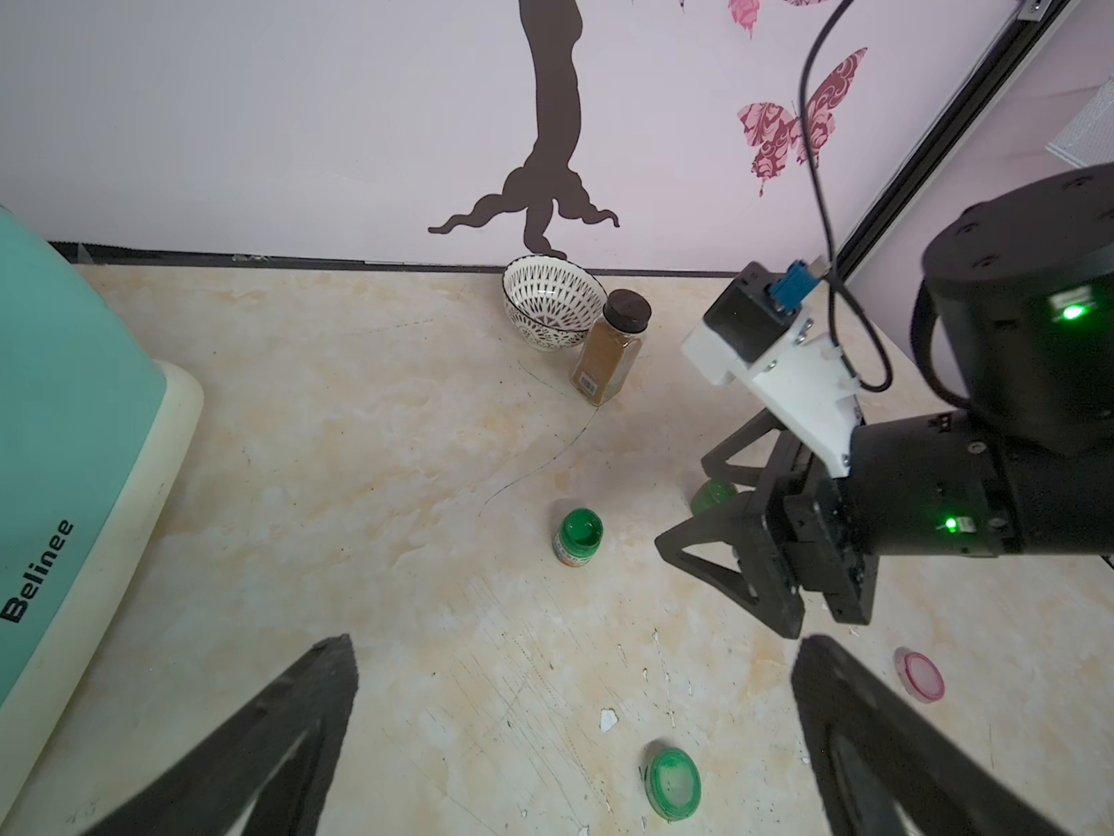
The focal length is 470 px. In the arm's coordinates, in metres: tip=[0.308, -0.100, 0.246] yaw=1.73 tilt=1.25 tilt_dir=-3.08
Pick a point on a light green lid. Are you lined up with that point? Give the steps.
Light green lid: pixel (674, 782)
Where the gripper would land, going straight down: (460, 801)
Offset right in the picture ≈ 0.127 m
Offset up in the picture ≈ 0.009 m
Picture right, in the arm's axes = (cos(yaw), sin(yaw)) = (cos(1.73), sin(1.73)) = (-0.159, 0.987)
Picture up, in the arm's axes = (-sin(yaw), cos(yaw)) = (-0.987, -0.159)
Move = offset right × picture right + offset up × picture up = 0.127 × (-0.159, 0.987) + 0.009 × (-0.987, -0.159) = (-0.029, 0.124) m
New position = tip + move = (0.308, -0.100) + (-0.029, 0.124) = (0.279, 0.024) m
Length of the move = √((-0.029)² + 0.124²) = 0.127 m
Lined up (within 0.02 m)? 0.127 ≥ 0.02, so no
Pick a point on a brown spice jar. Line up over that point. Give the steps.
Brown spice jar: pixel (608, 348)
Where the gripper would land, going straight down: (460, 801)
Offset right in the picture ≈ 0.081 m
Offset up in the picture ≈ 0.298 m
Picture right, in the arm's axes = (cos(yaw), sin(yaw)) = (cos(1.73), sin(1.73)) = (-0.159, 0.987)
Picture up, in the arm's axes = (-sin(yaw), cos(yaw)) = (-0.987, -0.159)
Move = offset right × picture right + offset up × picture up = 0.081 × (-0.159, 0.987) + 0.298 × (-0.987, -0.159) = (-0.307, 0.033) m
New position = tip + move = (0.308, -0.100) + (-0.307, 0.033) = (0.001, -0.067) m
Length of the move = √((-0.307)² + 0.033²) = 0.309 m
Lined up before the move (within 0.02 m)? 0.309 ≥ 0.02, so no
